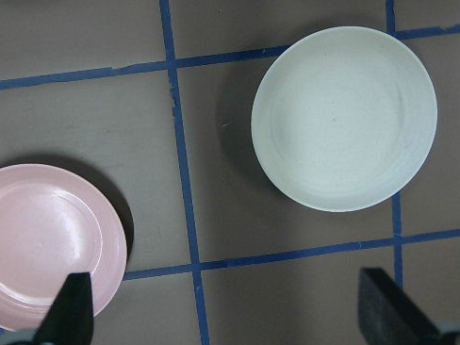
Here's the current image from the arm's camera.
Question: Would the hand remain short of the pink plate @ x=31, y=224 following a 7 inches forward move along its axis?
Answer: Yes.

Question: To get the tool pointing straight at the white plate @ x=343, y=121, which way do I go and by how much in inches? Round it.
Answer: 6 to the right; 1 up

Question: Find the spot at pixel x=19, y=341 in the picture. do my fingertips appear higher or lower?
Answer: Higher.

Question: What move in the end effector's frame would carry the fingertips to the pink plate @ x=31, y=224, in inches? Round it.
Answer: 8 to the left; 4 down; 13 forward

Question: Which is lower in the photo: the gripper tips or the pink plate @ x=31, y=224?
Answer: The gripper tips.

